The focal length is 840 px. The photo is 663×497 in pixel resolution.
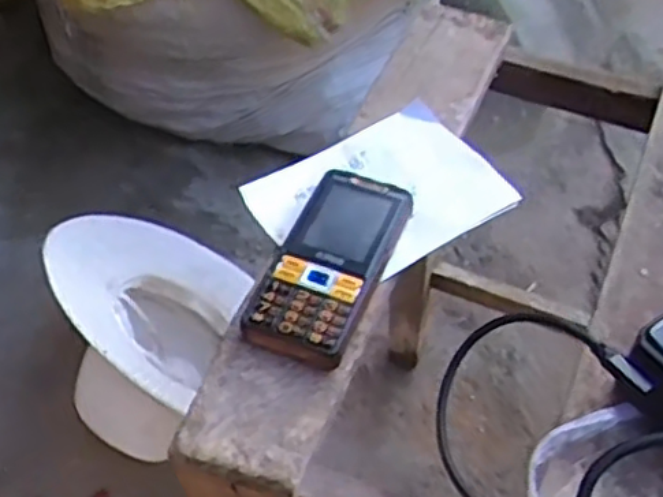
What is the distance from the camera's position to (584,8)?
1.24 meters

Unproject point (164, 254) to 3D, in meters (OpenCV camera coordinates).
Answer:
(-0.187, 0.007, 0.937)

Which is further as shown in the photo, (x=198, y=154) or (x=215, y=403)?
(x=198, y=154)

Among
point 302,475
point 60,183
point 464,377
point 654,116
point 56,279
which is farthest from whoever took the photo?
point 60,183

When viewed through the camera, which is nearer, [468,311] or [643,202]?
[643,202]

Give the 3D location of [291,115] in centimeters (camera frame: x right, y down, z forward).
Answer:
(-5.2, -17.5, 110.1)

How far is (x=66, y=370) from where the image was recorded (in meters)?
0.93

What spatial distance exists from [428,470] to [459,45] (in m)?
0.45

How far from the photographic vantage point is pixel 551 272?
3.260 feet

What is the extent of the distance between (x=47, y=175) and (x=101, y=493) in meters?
0.48

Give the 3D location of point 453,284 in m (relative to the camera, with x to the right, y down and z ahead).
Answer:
(0.120, 0.036, 0.835)

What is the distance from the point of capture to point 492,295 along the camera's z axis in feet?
2.68

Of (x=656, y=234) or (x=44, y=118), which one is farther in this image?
(x=44, y=118)

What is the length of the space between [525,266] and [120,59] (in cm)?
54.1

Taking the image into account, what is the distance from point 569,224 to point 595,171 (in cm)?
12.5

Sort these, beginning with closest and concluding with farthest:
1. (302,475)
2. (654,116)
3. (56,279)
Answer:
(302,475)
(654,116)
(56,279)

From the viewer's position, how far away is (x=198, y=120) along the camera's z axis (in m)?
1.13

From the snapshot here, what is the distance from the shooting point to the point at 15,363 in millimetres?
951

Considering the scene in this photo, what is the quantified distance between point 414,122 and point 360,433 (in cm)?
44.0

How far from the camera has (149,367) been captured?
741mm

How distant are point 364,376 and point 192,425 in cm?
53.4

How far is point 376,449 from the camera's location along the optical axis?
88.5 centimetres

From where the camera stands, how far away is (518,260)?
100.7cm
